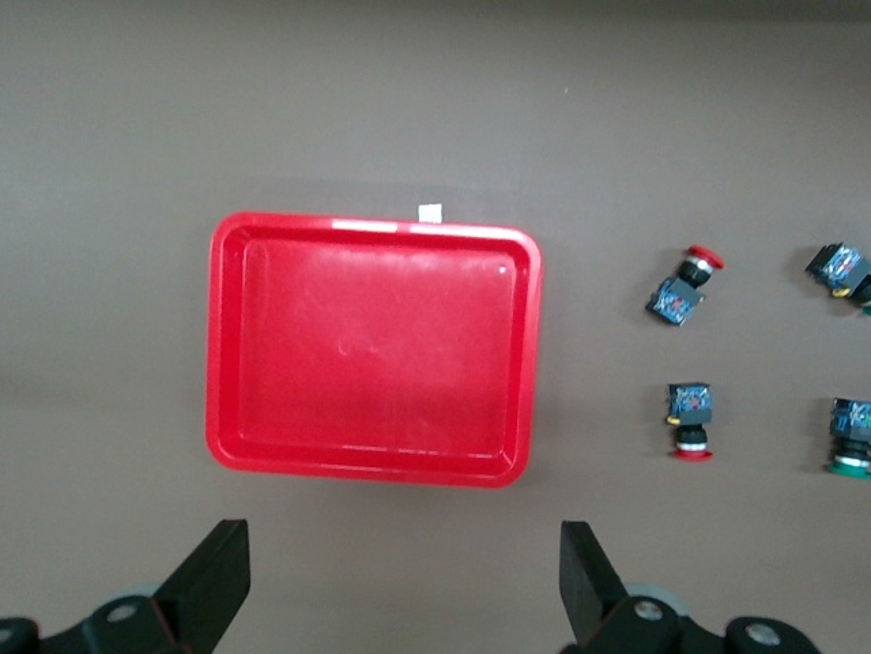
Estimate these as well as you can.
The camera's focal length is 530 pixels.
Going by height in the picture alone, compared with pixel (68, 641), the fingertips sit higher.
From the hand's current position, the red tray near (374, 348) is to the left.
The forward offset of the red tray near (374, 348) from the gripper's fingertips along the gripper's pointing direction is 400 millimeters.
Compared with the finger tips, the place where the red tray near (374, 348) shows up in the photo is higher.
